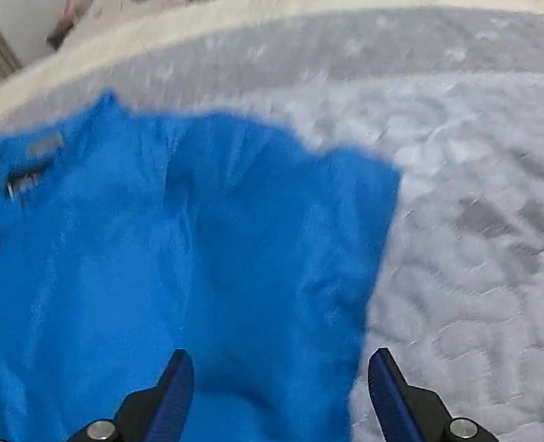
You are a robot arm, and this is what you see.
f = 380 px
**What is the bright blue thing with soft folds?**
It looks like a piece of clothing made of blue fabric.

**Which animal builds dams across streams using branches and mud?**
A beaver

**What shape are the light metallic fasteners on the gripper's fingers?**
They are round.

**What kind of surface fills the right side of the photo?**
It is a grey fabric cover with a raised, curling quilted pattern.

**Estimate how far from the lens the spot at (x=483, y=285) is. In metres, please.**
0.152

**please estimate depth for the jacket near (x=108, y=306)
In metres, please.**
0.145

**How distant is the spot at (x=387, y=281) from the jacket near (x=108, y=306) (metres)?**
0.124

